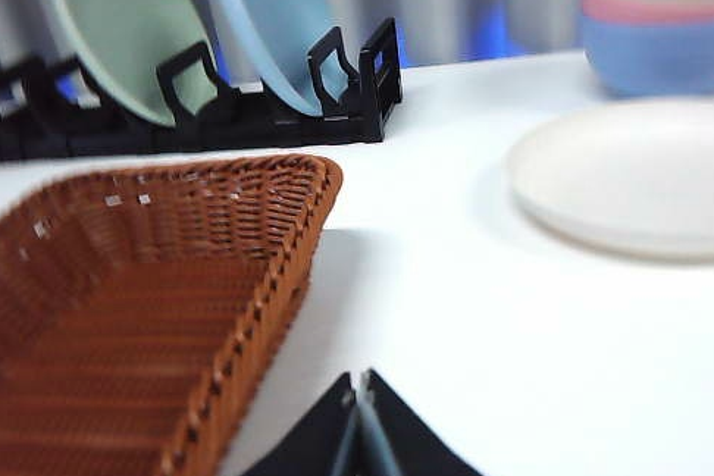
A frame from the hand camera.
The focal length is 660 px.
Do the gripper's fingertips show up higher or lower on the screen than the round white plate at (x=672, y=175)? lower
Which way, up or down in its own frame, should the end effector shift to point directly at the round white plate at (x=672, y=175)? down
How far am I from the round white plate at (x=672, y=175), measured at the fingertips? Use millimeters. 380 mm
